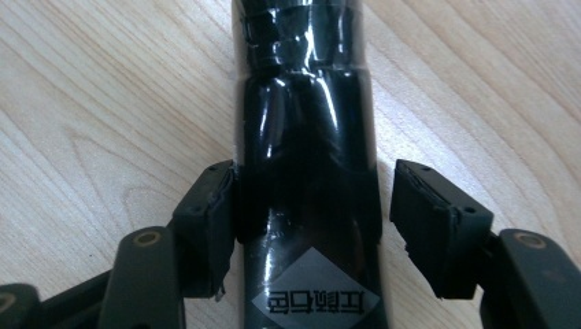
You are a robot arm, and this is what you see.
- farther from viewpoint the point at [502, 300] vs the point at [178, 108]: The point at [178, 108]
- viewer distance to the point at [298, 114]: 70 millimetres
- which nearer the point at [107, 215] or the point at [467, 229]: The point at [467, 229]
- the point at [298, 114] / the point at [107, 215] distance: 87 millimetres
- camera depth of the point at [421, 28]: 110 millimetres
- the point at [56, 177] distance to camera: 110 millimetres
